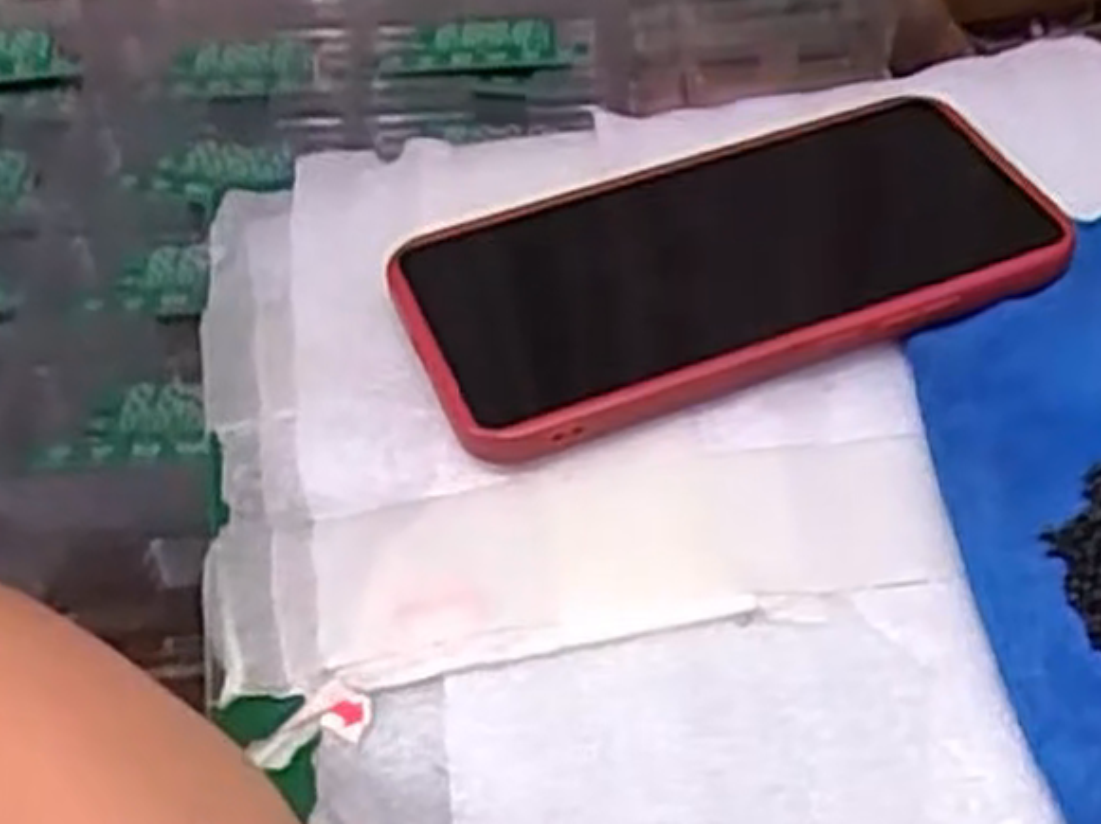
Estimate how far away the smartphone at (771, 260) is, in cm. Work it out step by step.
Edge pixels: (420, 364), (1018, 168)
True size parallel to the image plane ≈ 16.1 cm
Size in the image = √((1018 − 420)² + (364 − 168)²) = 629 px
Focal length ≈ 1440 px
Depth = focal length × true size ÷ size in the image = 1440 × 16.1 ÷ 629 = 36.9 cm
